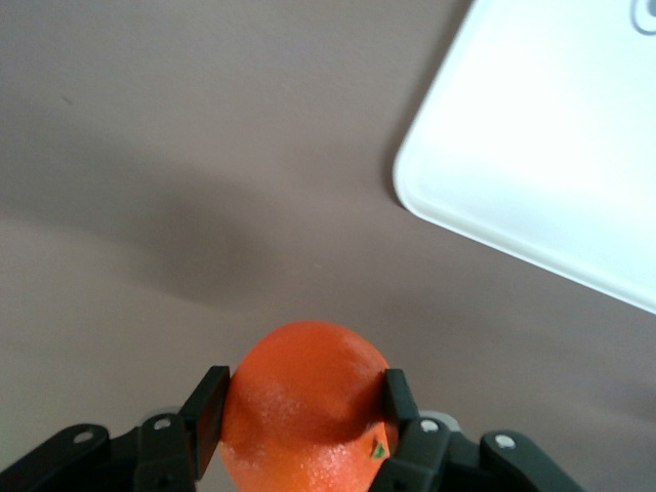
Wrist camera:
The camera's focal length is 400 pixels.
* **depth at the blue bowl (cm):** no blue bowl visible
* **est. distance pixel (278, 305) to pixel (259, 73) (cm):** 16.4
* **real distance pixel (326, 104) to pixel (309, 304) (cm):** 14.7
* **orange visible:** yes
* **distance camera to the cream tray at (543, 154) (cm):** 26.5
